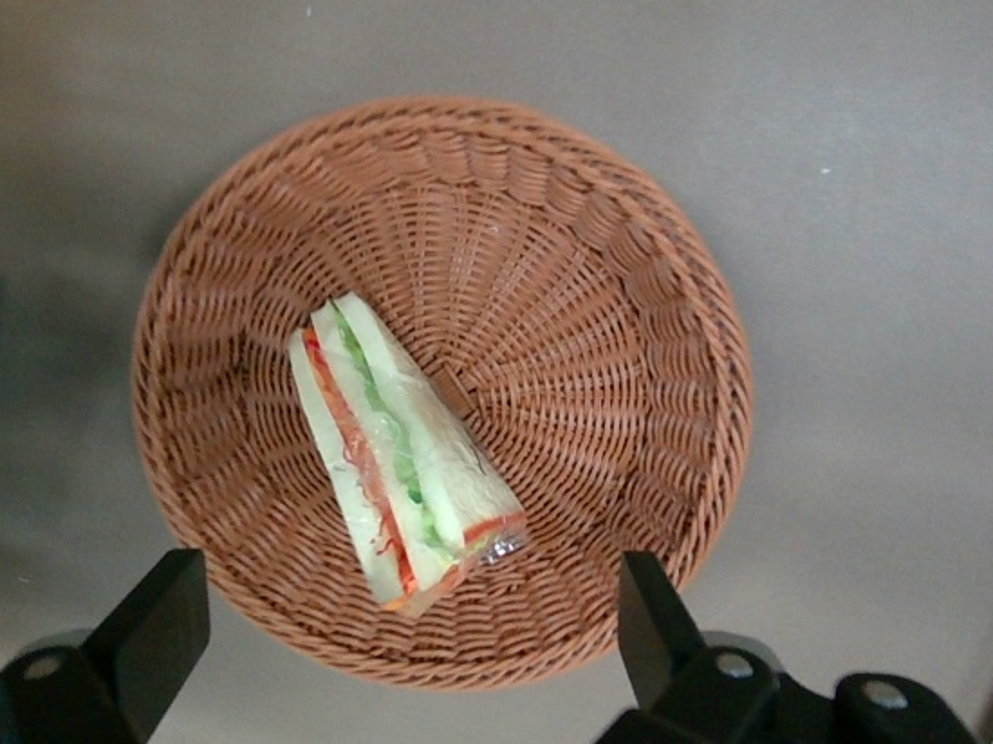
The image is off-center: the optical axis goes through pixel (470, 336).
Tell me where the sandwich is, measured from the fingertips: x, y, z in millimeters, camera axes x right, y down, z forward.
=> [-16, -7, 132]
